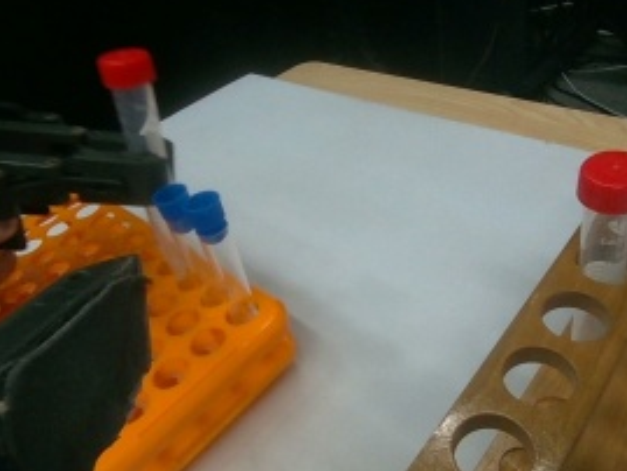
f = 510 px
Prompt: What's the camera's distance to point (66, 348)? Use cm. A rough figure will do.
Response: 7

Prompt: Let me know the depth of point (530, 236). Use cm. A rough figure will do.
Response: 32

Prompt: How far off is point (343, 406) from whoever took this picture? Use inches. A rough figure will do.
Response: 10

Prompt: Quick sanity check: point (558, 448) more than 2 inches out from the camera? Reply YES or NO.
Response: YES

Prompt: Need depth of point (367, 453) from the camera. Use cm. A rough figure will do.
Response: 24

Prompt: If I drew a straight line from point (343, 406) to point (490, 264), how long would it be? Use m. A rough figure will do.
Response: 0.13

